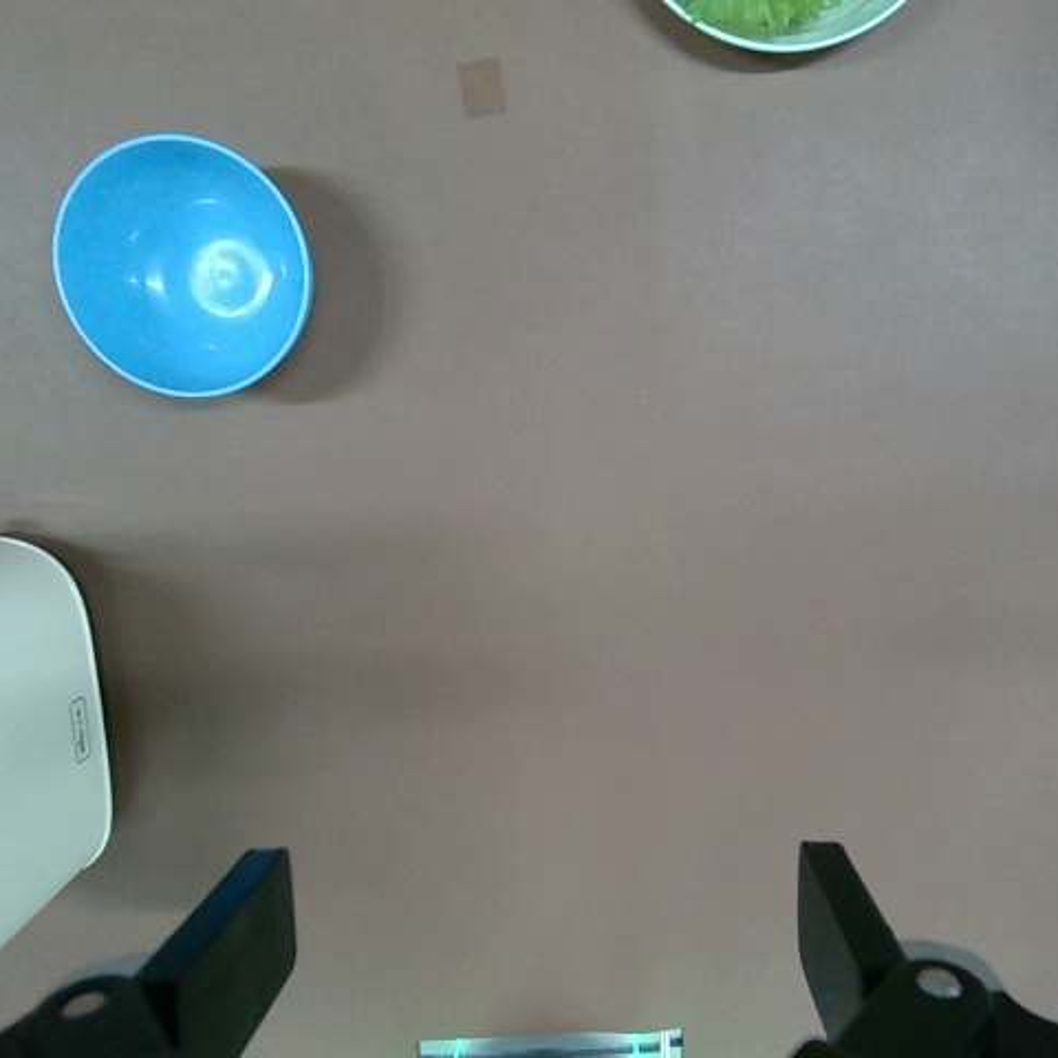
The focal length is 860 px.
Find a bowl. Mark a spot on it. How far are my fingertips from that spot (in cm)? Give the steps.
Where the fingertips would meet: pixel (550, 861), depth: about 16.4 cm
Bowl: pixel (184, 270), depth: about 49.1 cm
Ahead = object depth - fingertip depth = 49.1 - 16.4 = 32.7 cm
Right of the fingertips: about -23.3 cm
Down from the fingertips: about -21.8 cm
Distance = sqrt(ahead^2 + right^2 + down^2) = sqrt(32.7^2 + (-23.3)^2 + (-21.8)^2) = 45.7 cm
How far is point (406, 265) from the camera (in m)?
0.503
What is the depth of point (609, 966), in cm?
60.8
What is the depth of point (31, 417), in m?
0.517
